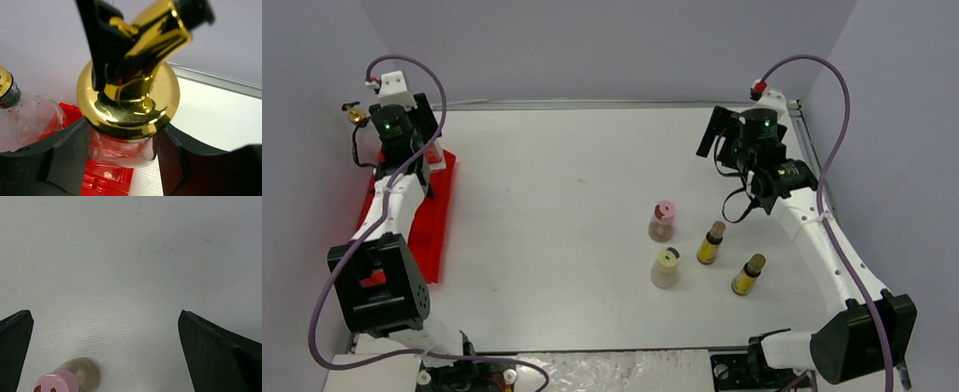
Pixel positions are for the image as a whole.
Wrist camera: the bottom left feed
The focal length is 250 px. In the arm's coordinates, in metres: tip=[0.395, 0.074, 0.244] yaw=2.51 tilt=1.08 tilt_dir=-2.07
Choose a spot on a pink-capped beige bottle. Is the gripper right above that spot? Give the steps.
Pink-capped beige bottle: at (59, 389)
Going straight down, the gripper lands at: (143, 327)
Offset right in the picture ≈ -0.089 m
Offset up in the picture ≈ -0.074 m
Picture right, in the arm's axes = (cos(yaw), sin(yaw)) = (cos(2.51), sin(2.51)) = (-0.807, 0.590)
Picture up, in the arm's axes = (-sin(yaw), cos(yaw)) = (-0.590, -0.807)
Move = offset right × picture right + offset up × picture up = -0.089 × (-0.807, 0.590) + (-0.074) × (-0.590, -0.807) = (0.115, 0.007) m
Goal = tip + move = (0.395, 0.074) + (0.115, 0.007) = (0.510, 0.081) m
Distance to move = √(0.115² + 0.007²) = 0.115 m
Lined up (within 0.02 m)? 0.115 ≥ 0.02, so no
